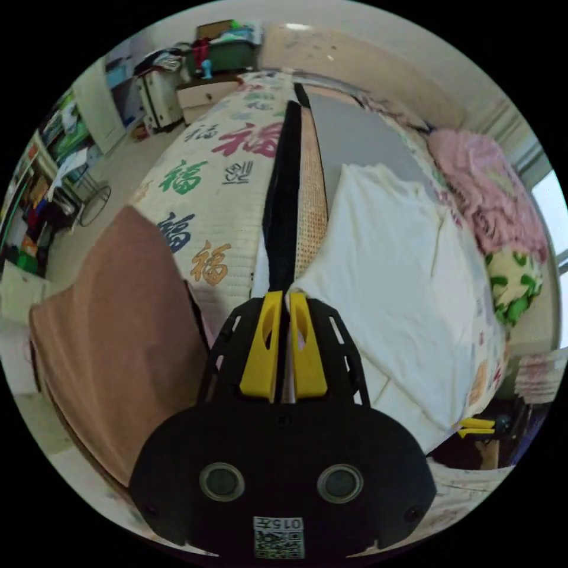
Q: What's the depth of point (423, 316) in this frame (cm)?
A: 25.5 cm
Q: Which is nearest the camera out of point (397, 303) and point (338, 382)?
A: Point (338, 382)
Q: Let me know the depth of point (318, 286). Measure in cm.
A: 23.0 cm
Q: I need the actual distance from point (318, 286) to point (425, 265), not the on-screen one. Measure in cm.
A: 26.7 cm
